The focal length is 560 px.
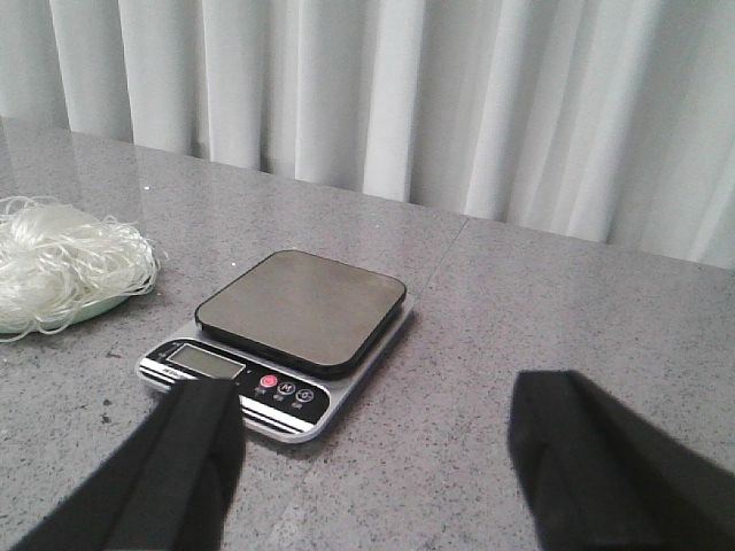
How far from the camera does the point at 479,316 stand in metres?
0.53

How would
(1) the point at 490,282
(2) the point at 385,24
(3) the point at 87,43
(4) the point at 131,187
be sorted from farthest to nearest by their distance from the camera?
(3) the point at 87,43 → (4) the point at 131,187 → (2) the point at 385,24 → (1) the point at 490,282

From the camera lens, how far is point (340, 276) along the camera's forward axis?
1.656ft

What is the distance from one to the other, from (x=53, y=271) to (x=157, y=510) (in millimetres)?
436

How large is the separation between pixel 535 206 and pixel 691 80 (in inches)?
8.57

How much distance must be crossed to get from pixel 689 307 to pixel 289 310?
410 millimetres

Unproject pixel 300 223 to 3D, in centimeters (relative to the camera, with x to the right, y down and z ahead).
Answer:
(-7.8, -4.8, 69.0)

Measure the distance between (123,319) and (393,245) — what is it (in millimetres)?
303

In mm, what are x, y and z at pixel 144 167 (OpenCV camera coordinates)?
(-319, -138, 825)

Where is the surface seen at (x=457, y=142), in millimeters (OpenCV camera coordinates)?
(124, -158, 750)

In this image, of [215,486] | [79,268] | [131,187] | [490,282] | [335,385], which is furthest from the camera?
[131,187]

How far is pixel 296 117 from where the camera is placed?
792 mm

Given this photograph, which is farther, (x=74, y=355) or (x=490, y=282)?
(x=490, y=282)

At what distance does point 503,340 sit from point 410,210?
295 mm

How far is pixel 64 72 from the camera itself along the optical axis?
90.2 centimetres

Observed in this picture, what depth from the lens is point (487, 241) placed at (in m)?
0.69

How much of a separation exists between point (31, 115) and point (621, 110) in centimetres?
95.3

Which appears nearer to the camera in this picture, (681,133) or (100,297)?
(100,297)

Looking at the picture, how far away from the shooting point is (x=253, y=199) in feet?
2.46

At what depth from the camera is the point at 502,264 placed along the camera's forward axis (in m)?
0.63

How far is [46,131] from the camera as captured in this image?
3.072 ft

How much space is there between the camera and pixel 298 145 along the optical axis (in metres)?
0.81

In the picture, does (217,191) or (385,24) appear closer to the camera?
(385,24)
